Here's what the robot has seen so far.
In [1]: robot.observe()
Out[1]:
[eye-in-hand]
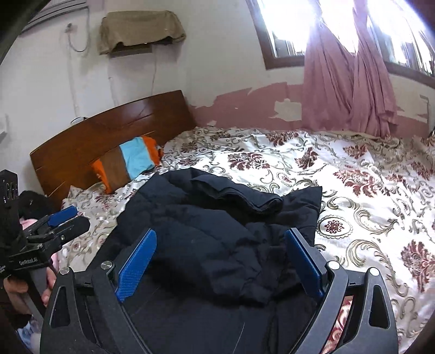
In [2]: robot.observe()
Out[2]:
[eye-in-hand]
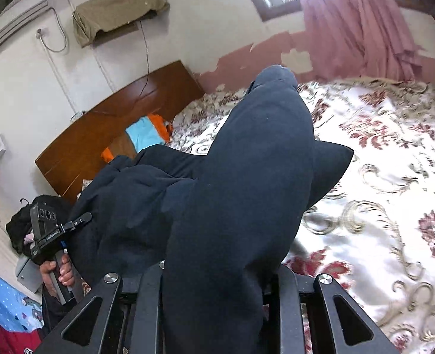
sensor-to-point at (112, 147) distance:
40.4 in
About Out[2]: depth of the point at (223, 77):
53.4 in
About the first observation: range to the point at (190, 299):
9.0 in
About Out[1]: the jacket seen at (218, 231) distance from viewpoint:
12.4 in
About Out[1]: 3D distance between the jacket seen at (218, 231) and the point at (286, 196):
8.0 in
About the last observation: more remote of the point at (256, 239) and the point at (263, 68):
the point at (263, 68)
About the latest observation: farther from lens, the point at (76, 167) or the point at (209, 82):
the point at (209, 82)
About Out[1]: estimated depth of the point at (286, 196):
15.7 in
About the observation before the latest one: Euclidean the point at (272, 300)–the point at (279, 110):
46.8 in
